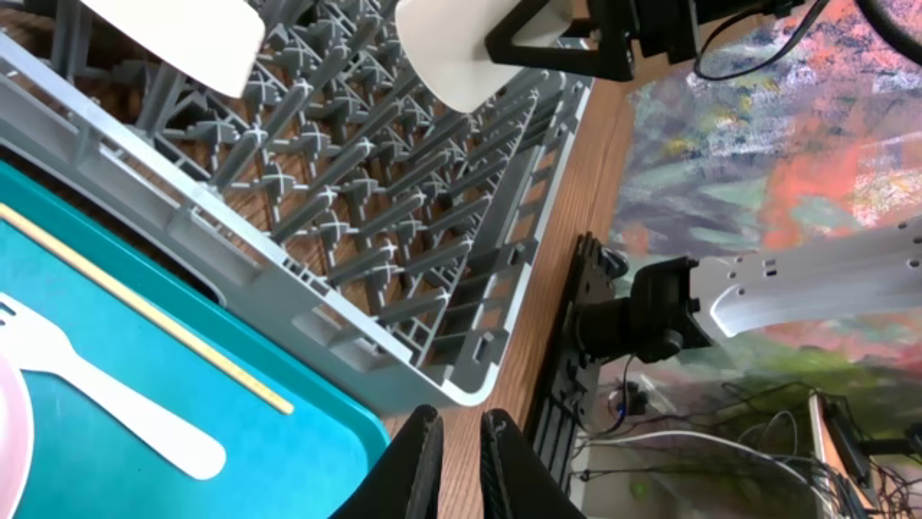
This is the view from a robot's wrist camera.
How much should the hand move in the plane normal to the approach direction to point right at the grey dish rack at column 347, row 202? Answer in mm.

97 millimeters left / 59 millimeters down.

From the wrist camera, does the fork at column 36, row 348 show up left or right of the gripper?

Left.

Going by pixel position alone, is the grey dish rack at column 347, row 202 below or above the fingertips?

Above.

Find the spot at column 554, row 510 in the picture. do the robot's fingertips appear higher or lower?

Higher.

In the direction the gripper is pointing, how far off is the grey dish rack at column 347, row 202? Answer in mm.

309 millimeters.

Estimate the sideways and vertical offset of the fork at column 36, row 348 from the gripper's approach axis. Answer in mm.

222 millimeters left / 75 millimeters down.

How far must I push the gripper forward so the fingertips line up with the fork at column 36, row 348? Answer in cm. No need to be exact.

13 centimeters.

